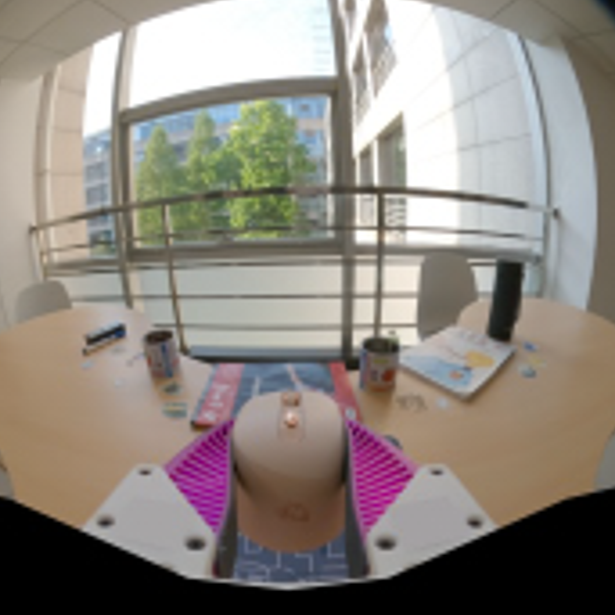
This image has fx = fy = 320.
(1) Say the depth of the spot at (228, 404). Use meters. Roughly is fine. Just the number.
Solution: 0.52
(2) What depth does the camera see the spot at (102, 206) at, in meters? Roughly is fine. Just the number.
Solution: 1.95
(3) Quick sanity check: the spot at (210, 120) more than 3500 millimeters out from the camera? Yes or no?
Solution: No
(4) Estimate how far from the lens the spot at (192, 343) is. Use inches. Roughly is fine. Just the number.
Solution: 84
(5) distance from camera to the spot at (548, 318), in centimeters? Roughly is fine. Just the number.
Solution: 85
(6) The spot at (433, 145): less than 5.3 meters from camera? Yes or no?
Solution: Yes
